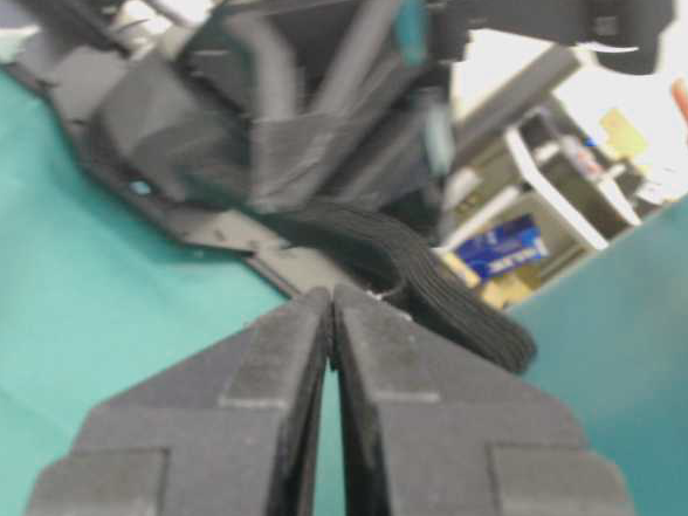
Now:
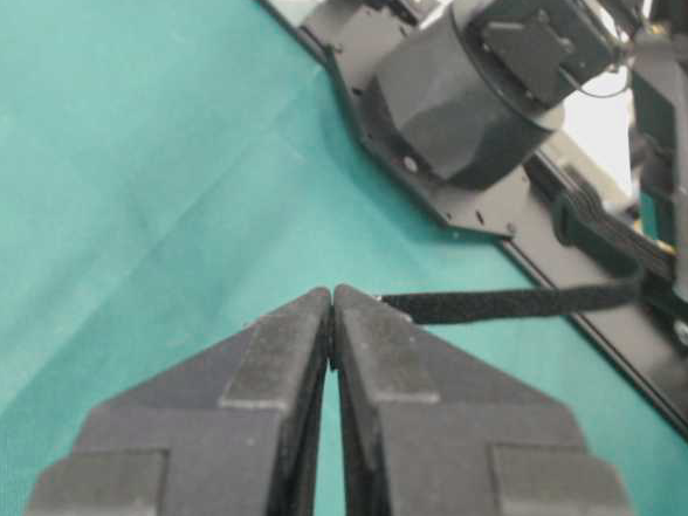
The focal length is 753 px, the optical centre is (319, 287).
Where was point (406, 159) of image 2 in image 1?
[137, 184]
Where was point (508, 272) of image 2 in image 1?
[257, 286]
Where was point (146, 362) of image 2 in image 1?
out of view
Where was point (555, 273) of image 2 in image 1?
[299, 282]
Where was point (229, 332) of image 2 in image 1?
out of view
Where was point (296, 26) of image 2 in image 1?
[6, 63]
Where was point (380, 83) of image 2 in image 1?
[103, 113]
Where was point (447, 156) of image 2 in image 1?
[176, 178]
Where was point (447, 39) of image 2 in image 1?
[159, 68]
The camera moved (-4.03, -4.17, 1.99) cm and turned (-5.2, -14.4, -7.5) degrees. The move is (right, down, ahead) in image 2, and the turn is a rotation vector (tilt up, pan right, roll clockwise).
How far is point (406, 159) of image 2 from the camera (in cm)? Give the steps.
Same point in image 1: (137, 184)
Lens distortion: small
With the camera's turn undone = (137, 184) rotated by (5.2, 14.4, 7.5) degrees = (347, 106)
Parallax in x = 347 - 406 = -59 px
Pixels from centre = 347 - 319 = 28 px
Depth = (focal length * move right - pixels from centre * move ahead) / parallax = (753 * (-4.03) - 28 * 1.99) / (-59) = (-3034.59 - 55.72) / (-59) = -3090.31 / (-59) = 52.4 cm
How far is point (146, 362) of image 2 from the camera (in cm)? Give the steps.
Same point in image 1: out of view, so can't triangulate
Estimated depth ≈ 33.2 cm
